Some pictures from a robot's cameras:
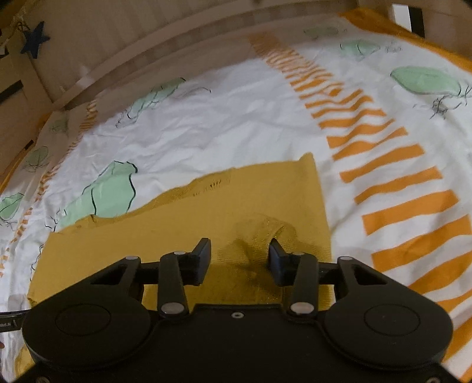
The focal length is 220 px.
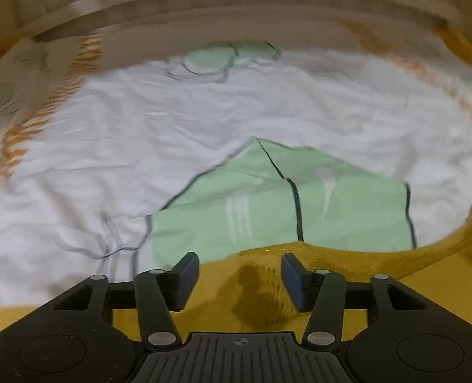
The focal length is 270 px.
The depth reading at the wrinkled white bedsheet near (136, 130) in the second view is 34.5 cm.
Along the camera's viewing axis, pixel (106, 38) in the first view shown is 75.2 cm out.
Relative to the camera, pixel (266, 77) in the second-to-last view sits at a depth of 39.0 cm.
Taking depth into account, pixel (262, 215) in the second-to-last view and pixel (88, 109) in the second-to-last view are 111.3 cm apart.
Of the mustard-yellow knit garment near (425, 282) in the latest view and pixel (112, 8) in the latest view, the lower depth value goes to the mustard-yellow knit garment near (425, 282) in the latest view.
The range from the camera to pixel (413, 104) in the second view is 35.0 cm.
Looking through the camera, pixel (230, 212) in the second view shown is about 21.9 cm away.
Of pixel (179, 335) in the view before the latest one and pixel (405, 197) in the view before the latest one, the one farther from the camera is pixel (405, 197) in the view before the latest one.
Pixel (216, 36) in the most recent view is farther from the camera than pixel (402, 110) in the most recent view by 32.5 cm.
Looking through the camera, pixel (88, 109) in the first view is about 85.7 cm away.
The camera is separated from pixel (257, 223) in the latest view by 21.4 cm.
